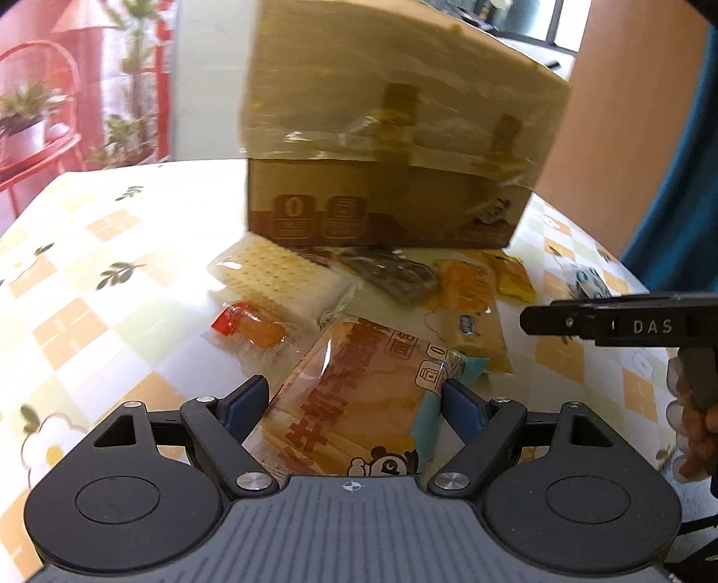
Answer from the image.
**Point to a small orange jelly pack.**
<251, 328>

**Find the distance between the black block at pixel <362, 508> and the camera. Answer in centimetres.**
not visible

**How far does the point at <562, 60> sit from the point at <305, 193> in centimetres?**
about 143.3 centimetres

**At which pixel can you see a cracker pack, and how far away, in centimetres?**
<278, 278>, 21.9 centimetres

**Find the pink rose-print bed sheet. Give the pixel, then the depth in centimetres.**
no pink rose-print bed sheet in view

